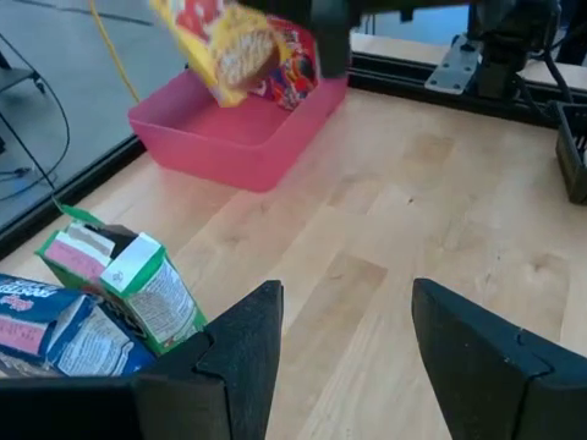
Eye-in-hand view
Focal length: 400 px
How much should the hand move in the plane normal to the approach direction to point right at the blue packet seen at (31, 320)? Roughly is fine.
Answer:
The alignment correction needed for the blue packet seen at (31, 320) in gripper coordinates is 151 mm to the left and 58 mm down.
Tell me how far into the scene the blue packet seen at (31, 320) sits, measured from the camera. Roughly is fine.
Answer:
From the lens, the blue packet seen at (31, 320) is about 198 mm away.
